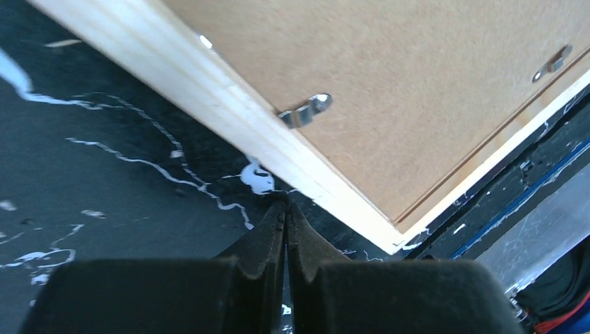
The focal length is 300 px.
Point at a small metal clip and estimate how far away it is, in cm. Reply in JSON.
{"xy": [296, 118], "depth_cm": 10.8}
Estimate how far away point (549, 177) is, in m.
0.296
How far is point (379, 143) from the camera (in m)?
0.138
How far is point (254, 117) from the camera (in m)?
0.096
